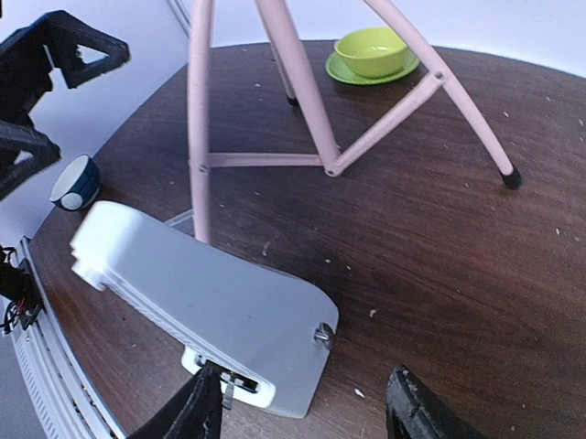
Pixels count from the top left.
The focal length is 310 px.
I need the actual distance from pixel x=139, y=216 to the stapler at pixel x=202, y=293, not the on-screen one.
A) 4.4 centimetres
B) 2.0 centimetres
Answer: A
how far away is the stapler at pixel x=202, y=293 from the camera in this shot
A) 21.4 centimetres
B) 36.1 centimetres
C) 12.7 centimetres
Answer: C
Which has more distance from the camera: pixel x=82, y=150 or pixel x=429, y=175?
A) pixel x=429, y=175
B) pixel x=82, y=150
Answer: B
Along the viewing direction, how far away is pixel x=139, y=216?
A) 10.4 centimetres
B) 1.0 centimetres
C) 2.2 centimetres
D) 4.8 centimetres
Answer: A
